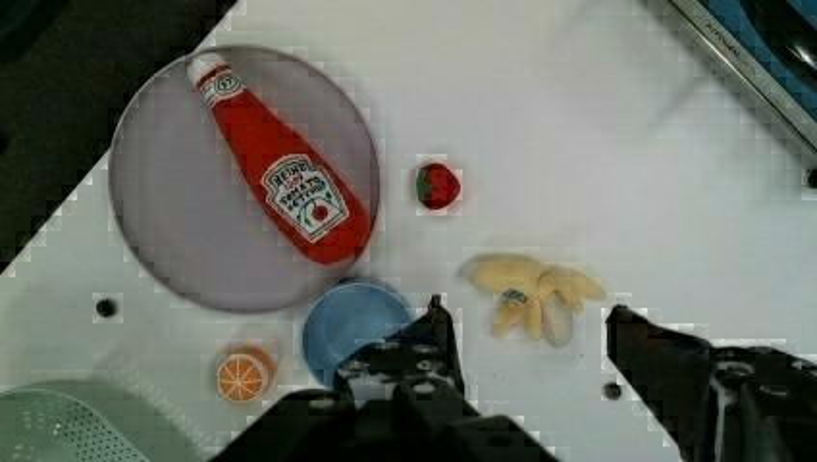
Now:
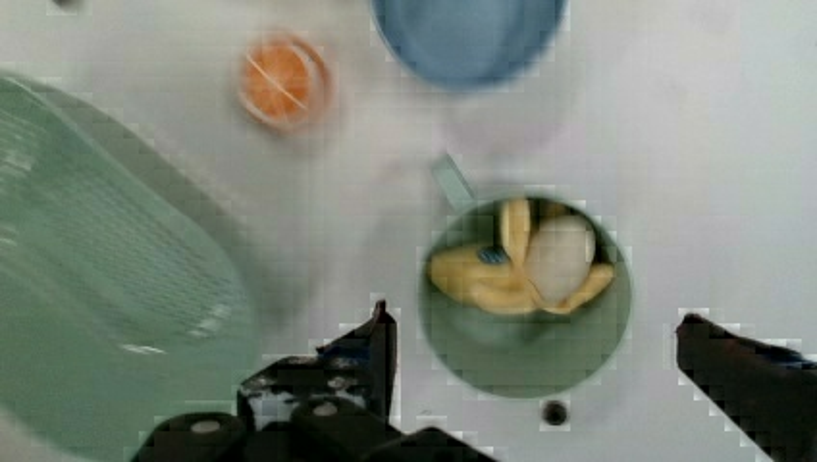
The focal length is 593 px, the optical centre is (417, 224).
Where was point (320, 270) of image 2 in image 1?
out of view
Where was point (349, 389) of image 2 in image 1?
on the gripper
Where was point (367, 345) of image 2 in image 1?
on the gripper
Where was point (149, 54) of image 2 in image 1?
out of view
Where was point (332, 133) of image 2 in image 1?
out of view
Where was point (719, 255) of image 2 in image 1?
out of view
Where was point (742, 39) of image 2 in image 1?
out of view
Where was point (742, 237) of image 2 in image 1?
out of view
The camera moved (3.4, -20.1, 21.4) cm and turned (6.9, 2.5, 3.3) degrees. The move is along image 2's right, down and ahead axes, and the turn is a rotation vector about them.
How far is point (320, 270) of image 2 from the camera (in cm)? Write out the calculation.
Match in image 1: out of view, so can't triangulate
Depth ~ 41.4 cm
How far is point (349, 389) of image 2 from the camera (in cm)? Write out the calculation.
Match in image 1: it moves with the camera, so can't triangulate
Depth ~ 11.1 cm
